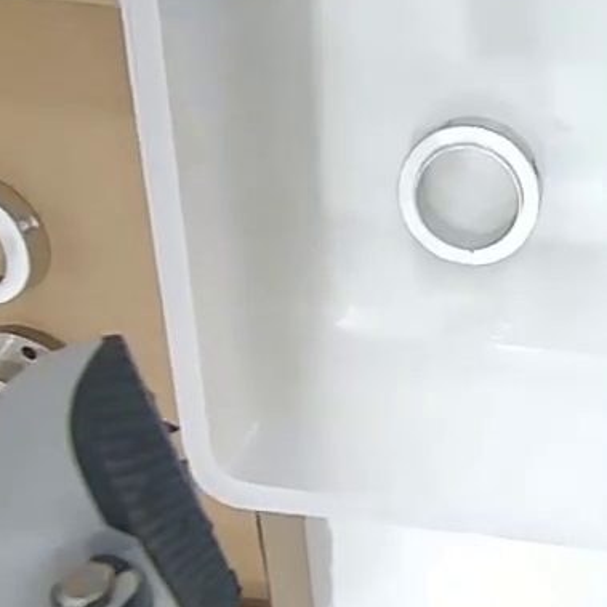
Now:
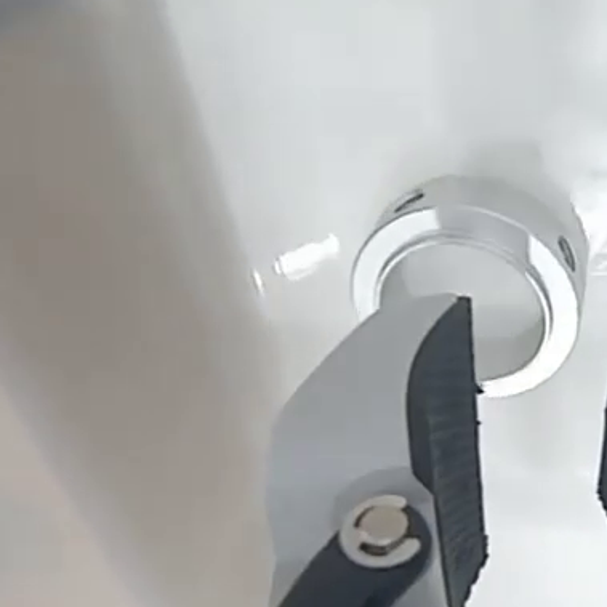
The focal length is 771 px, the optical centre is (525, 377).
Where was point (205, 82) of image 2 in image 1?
[330, 41]
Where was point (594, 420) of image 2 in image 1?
[537, 302]
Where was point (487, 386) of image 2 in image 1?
[474, 259]
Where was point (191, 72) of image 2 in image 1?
[323, 34]
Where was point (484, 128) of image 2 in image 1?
[495, 91]
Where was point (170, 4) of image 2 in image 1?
out of view
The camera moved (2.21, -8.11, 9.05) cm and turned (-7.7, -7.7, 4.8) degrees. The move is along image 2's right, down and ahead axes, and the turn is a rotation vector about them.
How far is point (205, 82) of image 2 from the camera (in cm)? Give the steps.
Same point in image 1: (330, 41)
Lens distortion: small
Corrected for the turn = (330, 41) rotated by (7.7, 7.7, -4.8) degrees = (395, -65)
Disparity in x = 395 − 205 = 190 px
Pixels from centre = 395 − 525 = -130 px
Depth = (focal length × move right − pixels from centre × move ahead) / disparity = (771 × 2.21 − (-130) × 9.05) / 190 = (1703.91 − (-1176.5)) / 190 = 2880.41 / 190 = 15.2 cm
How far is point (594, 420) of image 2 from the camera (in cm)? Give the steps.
Same point in image 1: (537, 302)
Lens distortion: small
Corrected for the turn = (537, 302) rotated by (7.7, 7.7, -4.8) degrees = (632, 189)
Disparity in y = 189 − 420 = -231 px
Pixels from centre = 189 − 377 = -188 px
Depth = (focal length × move down − pixels from centre × move ahead) / disparity = (771 × (-8.11) − (-188) × 9.05) / (-231) = (-6252.81 − (-1701.4)) / (-231) = -4551.41 / (-231) = 19.7 cm
